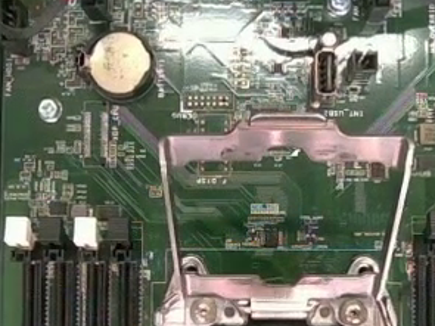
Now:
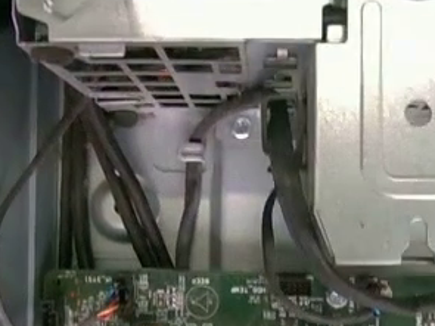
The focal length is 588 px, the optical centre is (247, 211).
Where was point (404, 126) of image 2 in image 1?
out of view
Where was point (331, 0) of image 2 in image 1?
out of view
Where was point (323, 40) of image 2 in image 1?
out of view
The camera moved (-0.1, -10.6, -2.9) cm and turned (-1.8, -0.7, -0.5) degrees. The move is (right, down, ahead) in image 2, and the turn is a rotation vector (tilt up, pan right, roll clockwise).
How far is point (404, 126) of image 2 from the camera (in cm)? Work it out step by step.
Same point in image 1: out of view, so can't triangulate
Depth by eye ~ 13.7 cm
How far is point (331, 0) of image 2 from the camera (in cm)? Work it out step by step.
Same point in image 1: out of view, so can't triangulate
Depth by eye ~ 14.0 cm
